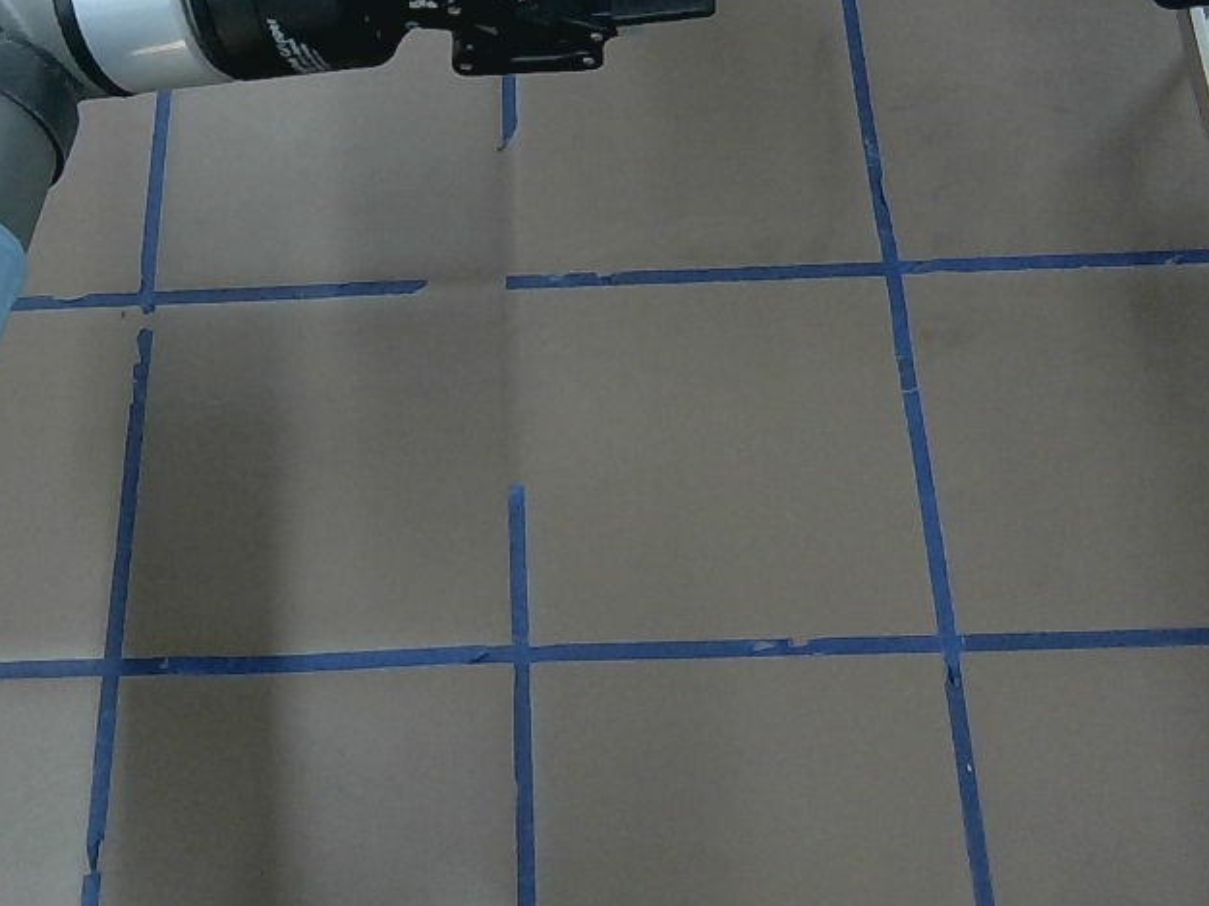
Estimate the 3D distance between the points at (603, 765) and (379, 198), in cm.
39.1
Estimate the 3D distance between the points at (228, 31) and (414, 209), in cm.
44.8
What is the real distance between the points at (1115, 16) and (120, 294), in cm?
71.2
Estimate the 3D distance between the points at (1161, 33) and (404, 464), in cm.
60.4
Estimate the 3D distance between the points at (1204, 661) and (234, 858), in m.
0.56
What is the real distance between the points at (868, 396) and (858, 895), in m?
0.29
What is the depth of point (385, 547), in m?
0.81
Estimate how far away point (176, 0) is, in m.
0.46
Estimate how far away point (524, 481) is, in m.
0.83
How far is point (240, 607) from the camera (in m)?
0.81
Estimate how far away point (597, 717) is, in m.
0.77
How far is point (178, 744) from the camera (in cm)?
77.4
